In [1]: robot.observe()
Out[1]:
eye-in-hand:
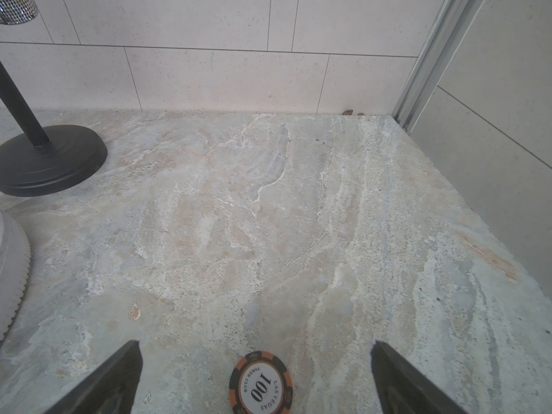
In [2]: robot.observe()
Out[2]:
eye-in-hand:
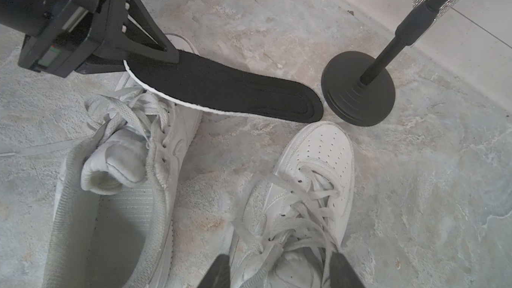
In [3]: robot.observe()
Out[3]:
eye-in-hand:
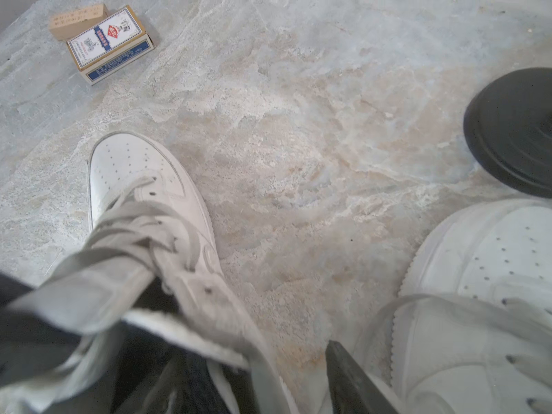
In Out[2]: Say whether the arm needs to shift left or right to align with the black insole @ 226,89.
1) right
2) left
2) left
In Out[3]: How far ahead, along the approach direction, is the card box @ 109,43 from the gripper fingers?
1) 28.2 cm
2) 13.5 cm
1) 28.2 cm
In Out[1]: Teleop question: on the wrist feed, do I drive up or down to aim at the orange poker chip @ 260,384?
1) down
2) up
1) down
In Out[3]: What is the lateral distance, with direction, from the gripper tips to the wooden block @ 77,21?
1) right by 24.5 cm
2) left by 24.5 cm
2) left by 24.5 cm
